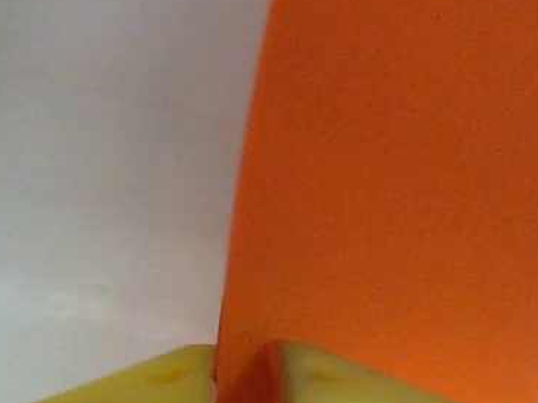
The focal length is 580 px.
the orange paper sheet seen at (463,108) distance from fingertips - 6.9cm
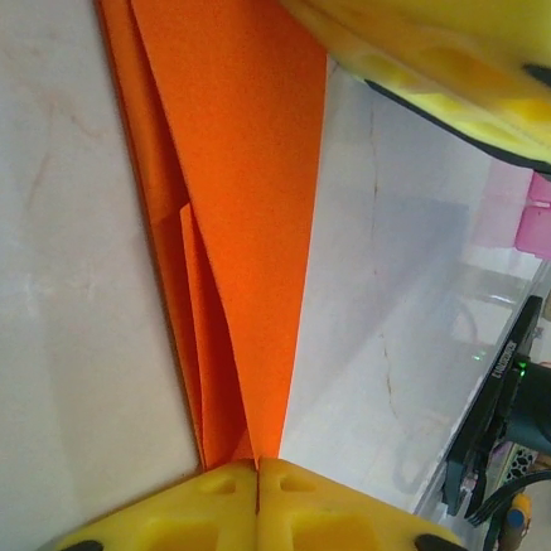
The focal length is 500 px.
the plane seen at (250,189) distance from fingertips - 5.5cm
